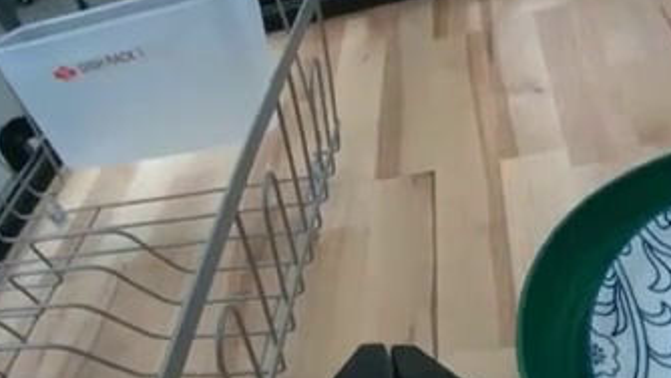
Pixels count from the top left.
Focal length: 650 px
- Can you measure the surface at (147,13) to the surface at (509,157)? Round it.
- About 25cm.
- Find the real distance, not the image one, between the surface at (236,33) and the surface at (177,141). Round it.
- The distance is about 10cm.
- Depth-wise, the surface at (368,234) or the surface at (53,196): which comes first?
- Looks like the surface at (368,234).
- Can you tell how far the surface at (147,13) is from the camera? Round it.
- The camera is 41cm from the surface at (147,13).
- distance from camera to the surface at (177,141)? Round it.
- Somewhere near 48cm.
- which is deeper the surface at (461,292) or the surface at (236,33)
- The surface at (236,33), I'd say.
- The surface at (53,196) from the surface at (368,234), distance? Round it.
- The distance is about 31cm.
